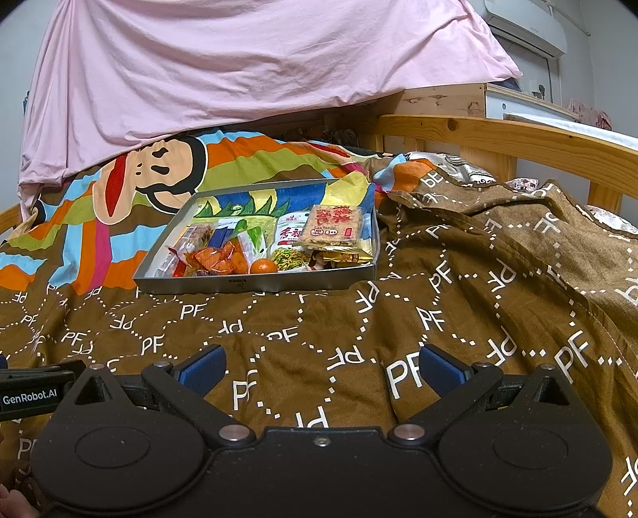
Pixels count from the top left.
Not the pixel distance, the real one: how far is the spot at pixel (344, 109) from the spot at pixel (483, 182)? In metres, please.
Approx. 0.661 m.

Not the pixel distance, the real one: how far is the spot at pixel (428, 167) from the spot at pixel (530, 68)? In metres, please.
Approx. 1.678 m.

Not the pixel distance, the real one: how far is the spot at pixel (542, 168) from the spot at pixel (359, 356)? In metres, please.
Approx. 0.358 m.

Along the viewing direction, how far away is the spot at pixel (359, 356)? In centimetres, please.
Approx. 23.6 cm.

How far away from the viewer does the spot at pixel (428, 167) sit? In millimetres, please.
Approx. 424 mm.

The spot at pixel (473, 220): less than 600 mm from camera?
Yes.

